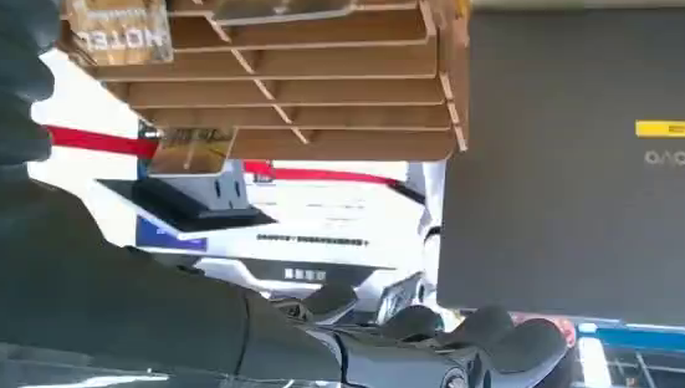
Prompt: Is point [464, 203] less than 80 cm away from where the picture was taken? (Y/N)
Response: Y

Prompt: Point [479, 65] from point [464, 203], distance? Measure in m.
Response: 0.121 m

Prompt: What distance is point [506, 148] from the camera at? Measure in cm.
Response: 40.6 cm

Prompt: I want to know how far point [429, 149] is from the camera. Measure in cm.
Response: 32.7 cm

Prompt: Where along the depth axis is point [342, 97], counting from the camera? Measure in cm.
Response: 29.5 cm

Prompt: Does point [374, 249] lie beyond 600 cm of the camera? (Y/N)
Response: Y

